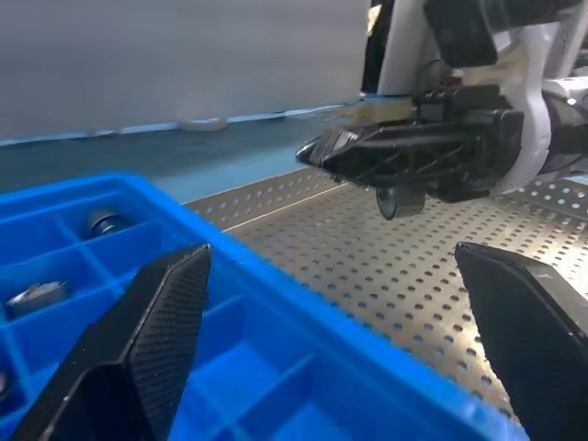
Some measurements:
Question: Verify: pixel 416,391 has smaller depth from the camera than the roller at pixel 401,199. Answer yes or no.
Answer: Yes

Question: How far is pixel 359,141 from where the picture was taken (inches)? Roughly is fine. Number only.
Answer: 6

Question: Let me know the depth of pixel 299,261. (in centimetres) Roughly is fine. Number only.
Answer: 31

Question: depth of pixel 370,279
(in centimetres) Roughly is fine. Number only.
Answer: 29

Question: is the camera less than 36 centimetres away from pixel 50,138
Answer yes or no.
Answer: No

